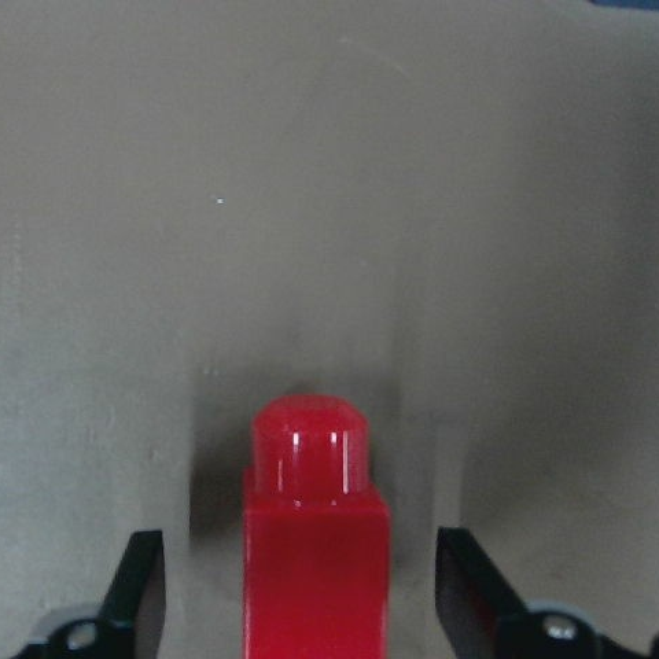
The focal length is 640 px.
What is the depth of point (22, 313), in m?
0.16
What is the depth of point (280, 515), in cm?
13.6
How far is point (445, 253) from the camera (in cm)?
16.3
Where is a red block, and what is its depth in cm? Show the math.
Location: (317, 515)
Endpoints: (245, 527), (389, 527)
Apparent size = 389 - 245 = 144 px
True size ≈ 3.1 cm
Distance from the camera = focal length × true size / apparent size = 640 × 3.1 / 144 = 13.8 cm
